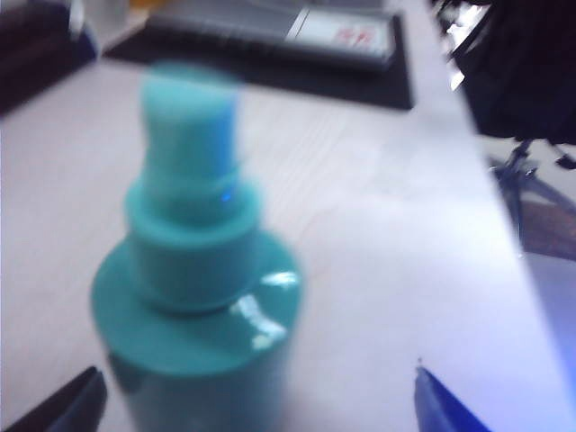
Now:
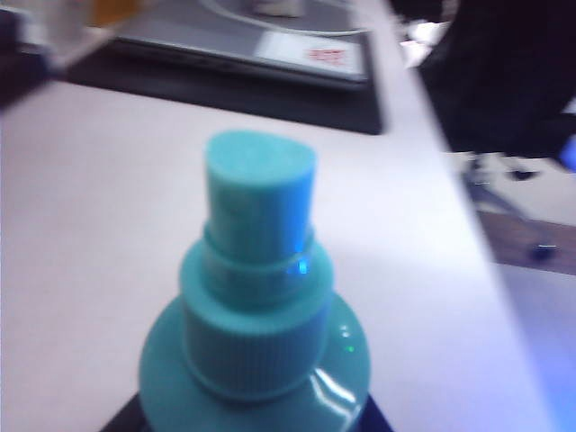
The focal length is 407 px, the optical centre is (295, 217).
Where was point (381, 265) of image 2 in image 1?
[394, 234]
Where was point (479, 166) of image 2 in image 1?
[526, 154]
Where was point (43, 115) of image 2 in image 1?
[83, 93]
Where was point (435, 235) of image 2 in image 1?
[453, 208]
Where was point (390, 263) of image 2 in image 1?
[403, 233]
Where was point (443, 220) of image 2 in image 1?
[463, 195]
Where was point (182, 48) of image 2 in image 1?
[213, 29]
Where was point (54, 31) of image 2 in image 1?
[96, 16]
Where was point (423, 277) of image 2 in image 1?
[436, 247]
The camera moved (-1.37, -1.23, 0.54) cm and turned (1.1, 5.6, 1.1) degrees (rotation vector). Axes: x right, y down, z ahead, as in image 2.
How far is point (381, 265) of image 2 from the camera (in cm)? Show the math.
Same point in image 1: (394, 234)
Lens distortion: small
Without the rotation = (394, 234) rotated by (-1.1, -5.6, -1.1) degrees = (353, 240)
Parallax in x = 353 - 381 = -28 px
Pixels from centre = 353 - 295 = 58 px
Depth = (focal length * move right - pixels from centre * move ahead) / parallax = (407 * (-1.37) - 58 * 0.54) / (-28) = (-557.59 - 31.32) / (-28) = -588.91 / (-28) = 21.0 cm
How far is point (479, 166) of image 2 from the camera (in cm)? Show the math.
Same point in image 1: (526, 154)
Lens distortion: small
Without the rotation = (526, 154) rotated by (-1.1, -5.6, -1.1) degrees = (474, 161)
Parallax in x = 474 - 479 = -5 px, too small to triangulate
Depth by eye: about 90.4 cm
